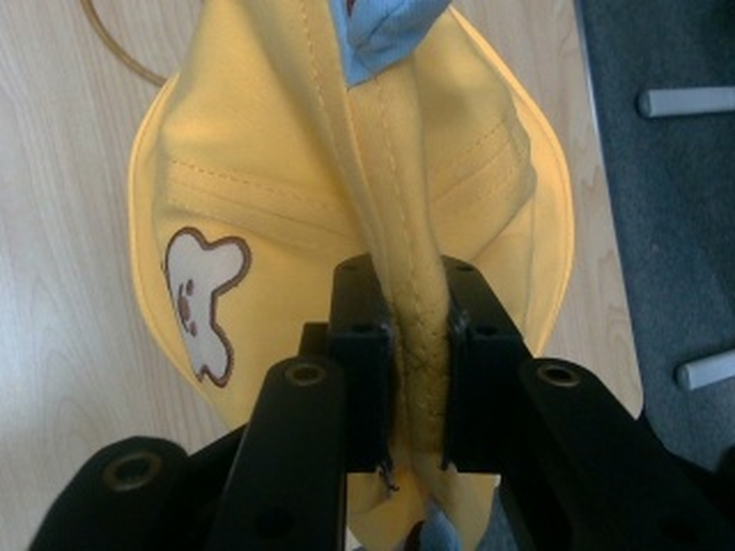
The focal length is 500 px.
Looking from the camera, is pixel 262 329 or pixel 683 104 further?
pixel 683 104

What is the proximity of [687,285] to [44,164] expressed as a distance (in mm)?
1553

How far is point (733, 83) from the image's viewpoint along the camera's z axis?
1.48 metres

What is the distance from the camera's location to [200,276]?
136 mm

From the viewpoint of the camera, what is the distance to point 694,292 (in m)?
1.42

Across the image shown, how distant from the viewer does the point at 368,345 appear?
7.8 centimetres

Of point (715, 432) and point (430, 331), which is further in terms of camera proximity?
point (715, 432)

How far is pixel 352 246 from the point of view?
0.415ft

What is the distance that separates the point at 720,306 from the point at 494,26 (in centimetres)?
139.7

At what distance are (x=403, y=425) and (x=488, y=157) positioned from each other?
0.09m

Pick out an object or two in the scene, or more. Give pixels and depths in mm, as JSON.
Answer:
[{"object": "yellow hat", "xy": [327, 196], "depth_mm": 124}]

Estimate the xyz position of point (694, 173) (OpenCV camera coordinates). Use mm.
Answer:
(916, -287, 1416)

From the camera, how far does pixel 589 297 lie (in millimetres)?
471

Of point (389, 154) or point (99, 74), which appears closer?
point (389, 154)

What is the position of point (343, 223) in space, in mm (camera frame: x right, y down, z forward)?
(-6, -13, 125)

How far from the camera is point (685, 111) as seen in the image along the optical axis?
1348mm

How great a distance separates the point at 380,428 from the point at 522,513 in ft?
0.08

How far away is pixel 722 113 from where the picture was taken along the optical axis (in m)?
1.46
